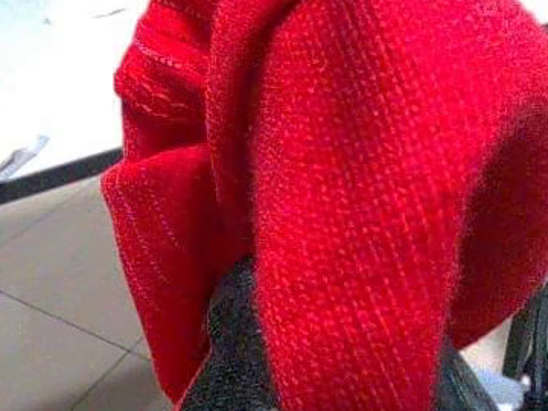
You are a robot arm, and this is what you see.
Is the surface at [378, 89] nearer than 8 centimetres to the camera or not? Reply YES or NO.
YES
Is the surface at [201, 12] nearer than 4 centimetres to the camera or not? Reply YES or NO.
NO
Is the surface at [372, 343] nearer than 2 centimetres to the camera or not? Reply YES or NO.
NO
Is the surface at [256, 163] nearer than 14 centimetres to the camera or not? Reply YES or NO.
YES
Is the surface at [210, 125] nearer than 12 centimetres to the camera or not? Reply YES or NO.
YES
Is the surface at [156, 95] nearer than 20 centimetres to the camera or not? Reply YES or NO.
YES
